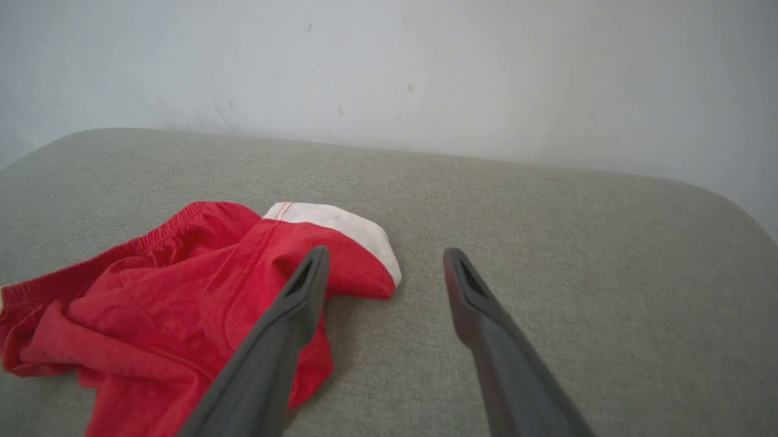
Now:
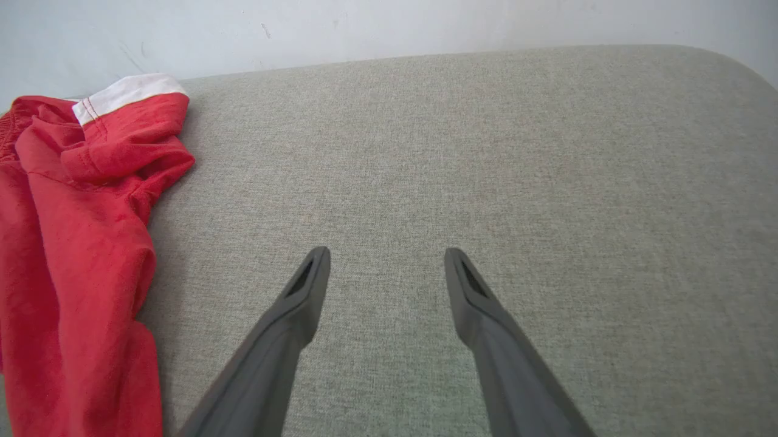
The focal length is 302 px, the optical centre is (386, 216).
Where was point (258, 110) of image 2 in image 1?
[336, 184]
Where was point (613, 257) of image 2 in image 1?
[623, 364]
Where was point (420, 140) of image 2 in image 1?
[471, 237]
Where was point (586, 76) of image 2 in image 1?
[608, 203]
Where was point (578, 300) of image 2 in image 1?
[594, 396]
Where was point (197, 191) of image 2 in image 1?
hidden
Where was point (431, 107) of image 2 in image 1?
[480, 209]
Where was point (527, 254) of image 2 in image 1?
[555, 350]
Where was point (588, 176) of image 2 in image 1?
[606, 292]
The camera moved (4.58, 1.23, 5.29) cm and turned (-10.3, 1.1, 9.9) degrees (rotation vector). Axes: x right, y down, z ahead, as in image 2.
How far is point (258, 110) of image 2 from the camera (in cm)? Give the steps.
In image 1: (336, 184)
Lens distortion: small
Without the rotation = (336, 184) rotated by (10.3, -1.1, -9.9) degrees = (319, 138)
Parallax in x = 319 - 258 = 61 px
Pixels from centre = 319 - 386 = -67 px
Depth = (focal length * move right - pixels from centre * move ahead) / parallax = (302 * 4.58 - (-67) * 5.29) / 61 = (1383.16 - (-354.43)) / 61 = 1737.59 / 61 = 28.5 cm
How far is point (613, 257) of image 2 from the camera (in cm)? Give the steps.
In image 1: (623, 364)
Lens distortion: too large to triangulate
Estimated depth ~ 15.9 cm
